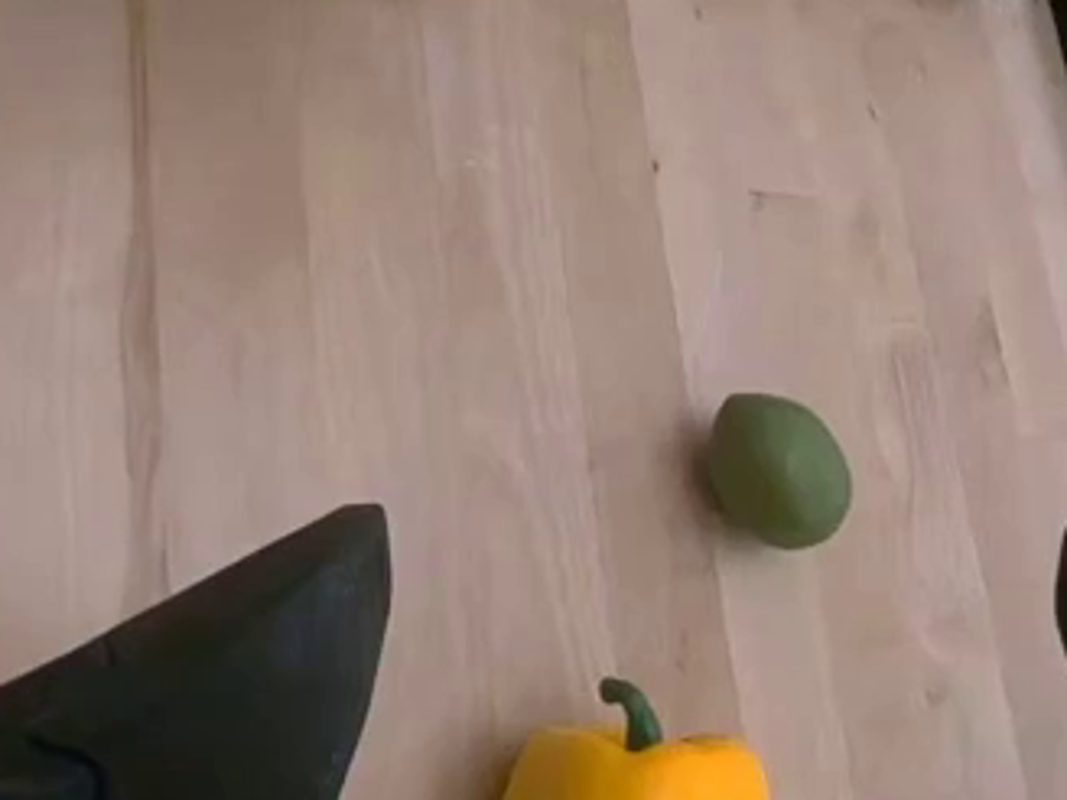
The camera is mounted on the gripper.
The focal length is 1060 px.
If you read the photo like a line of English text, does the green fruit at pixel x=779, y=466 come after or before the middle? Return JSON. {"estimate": "after"}
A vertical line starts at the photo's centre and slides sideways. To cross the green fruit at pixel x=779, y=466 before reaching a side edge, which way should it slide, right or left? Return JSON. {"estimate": "right"}
